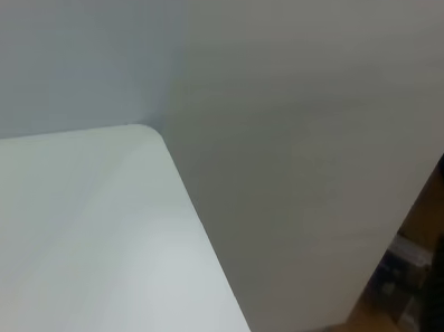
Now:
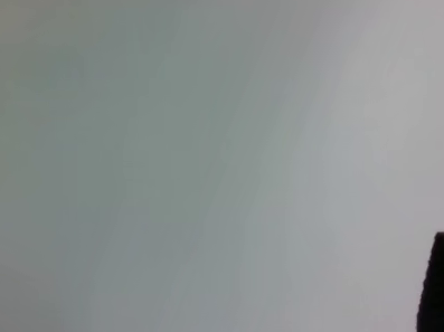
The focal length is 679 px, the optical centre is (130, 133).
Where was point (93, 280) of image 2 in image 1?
out of view
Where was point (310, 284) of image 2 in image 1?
out of view
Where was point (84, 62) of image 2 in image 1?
out of view
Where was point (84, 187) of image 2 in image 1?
out of view
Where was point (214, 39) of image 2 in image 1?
out of view
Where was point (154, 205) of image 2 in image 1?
out of view
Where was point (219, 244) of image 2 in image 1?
out of view
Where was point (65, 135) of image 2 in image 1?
out of view
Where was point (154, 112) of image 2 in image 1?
out of view
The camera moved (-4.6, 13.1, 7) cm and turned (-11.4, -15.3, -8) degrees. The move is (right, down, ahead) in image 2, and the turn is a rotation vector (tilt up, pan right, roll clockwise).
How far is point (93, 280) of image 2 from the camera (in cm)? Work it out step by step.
In image 1: out of view, so can't triangulate
Depth ≈ 38.2 cm
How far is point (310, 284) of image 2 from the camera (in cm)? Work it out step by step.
In image 1: out of view, so can't triangulate
Depth ≈ 38.7 cm
